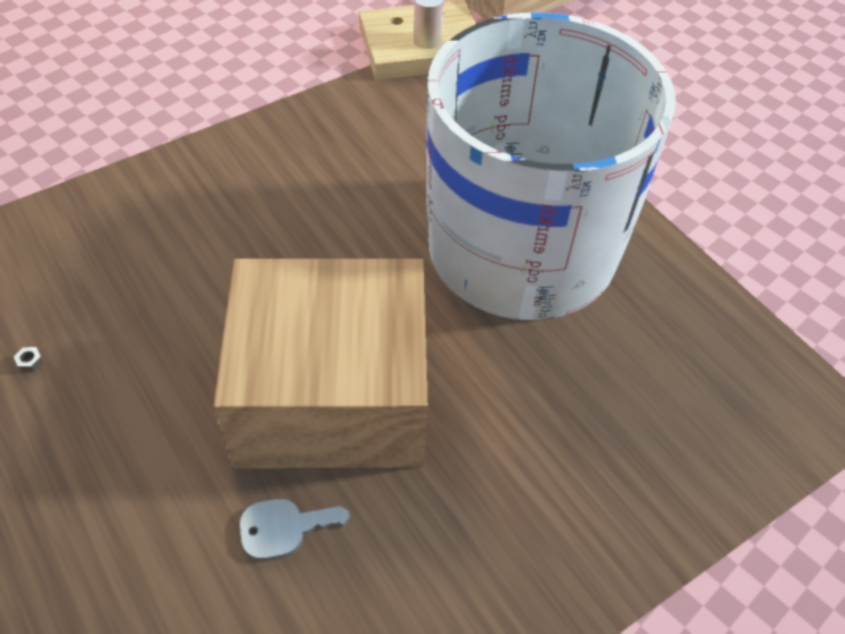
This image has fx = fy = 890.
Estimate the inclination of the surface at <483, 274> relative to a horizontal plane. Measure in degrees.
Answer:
roughly 87°
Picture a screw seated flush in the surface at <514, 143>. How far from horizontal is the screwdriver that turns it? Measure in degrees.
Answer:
roughly 3°
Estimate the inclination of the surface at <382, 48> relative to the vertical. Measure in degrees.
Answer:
roughly 90°
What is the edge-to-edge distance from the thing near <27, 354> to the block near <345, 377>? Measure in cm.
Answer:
roughly 8.8 cm
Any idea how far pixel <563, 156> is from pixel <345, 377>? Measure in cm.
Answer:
roughly 18.4 cm
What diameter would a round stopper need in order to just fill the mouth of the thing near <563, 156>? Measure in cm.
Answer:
roughly 9.3 cm
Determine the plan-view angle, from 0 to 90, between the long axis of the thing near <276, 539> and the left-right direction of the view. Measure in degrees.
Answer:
roughly 12°
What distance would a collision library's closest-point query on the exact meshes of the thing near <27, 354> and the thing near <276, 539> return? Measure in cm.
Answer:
roughly 11.9 cm
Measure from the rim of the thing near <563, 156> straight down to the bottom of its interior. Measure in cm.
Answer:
roughly 9.4 cm
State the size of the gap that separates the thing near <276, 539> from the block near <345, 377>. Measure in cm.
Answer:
roughly 1.6 cm
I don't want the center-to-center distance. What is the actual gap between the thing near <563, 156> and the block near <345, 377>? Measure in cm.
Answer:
roughly 2.3 cm
